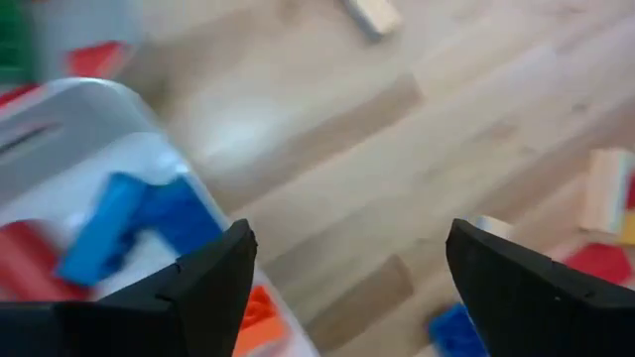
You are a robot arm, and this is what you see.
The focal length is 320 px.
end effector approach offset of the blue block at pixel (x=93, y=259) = 6.3 centimetres
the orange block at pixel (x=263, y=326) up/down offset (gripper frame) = down by 9.4 centimetres
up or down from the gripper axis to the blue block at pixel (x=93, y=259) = down
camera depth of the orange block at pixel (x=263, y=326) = 19.5 centimetres
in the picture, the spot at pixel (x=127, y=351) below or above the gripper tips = below
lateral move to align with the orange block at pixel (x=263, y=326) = left by 4.5 centimetres
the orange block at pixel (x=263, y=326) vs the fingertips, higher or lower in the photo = lower
